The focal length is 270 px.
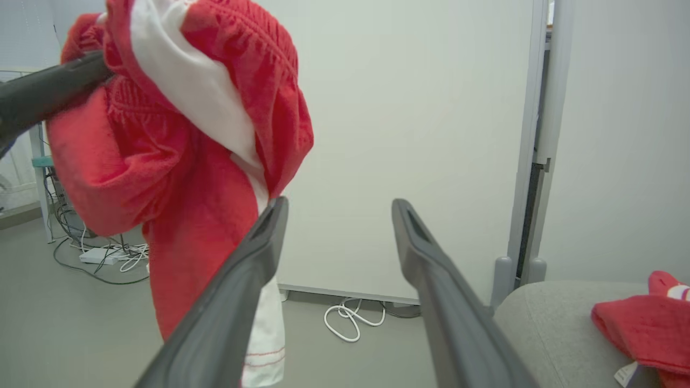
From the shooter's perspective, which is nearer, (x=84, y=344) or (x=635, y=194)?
(x=635, y=194)

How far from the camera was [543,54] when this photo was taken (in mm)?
551

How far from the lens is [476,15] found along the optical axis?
55.4 centimetres

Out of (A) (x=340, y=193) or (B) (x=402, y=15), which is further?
(A) (x=340, y=193)

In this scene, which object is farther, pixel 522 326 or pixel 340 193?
pixel 340 193

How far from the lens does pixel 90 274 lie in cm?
118.9

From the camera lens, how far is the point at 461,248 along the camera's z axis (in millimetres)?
725

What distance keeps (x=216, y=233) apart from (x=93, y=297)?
134.8 cm

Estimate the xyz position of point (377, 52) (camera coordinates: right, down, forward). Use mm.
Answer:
(86, -337, 629)

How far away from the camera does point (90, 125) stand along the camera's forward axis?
0.122 m

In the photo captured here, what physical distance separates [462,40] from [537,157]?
0.323m

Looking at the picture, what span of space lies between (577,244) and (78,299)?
5.633ft

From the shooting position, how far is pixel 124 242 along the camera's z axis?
155.9 cm

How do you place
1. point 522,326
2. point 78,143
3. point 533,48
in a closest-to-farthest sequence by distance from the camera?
point 78,143 < point 522,326 < point 533,48

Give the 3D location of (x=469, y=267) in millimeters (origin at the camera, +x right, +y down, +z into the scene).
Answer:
(357, 207, 734)

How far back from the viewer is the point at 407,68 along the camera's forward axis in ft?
2.045

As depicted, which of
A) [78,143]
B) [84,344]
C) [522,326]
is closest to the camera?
[78,143]

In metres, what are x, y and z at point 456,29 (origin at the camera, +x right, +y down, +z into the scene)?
(0.254, -0.360, 0.572)

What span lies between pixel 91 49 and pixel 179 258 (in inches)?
4.68

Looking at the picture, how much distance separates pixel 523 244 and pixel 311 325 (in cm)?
66.0

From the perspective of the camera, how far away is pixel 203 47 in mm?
106

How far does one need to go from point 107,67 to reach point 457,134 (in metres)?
0.654

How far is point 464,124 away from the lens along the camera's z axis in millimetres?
630
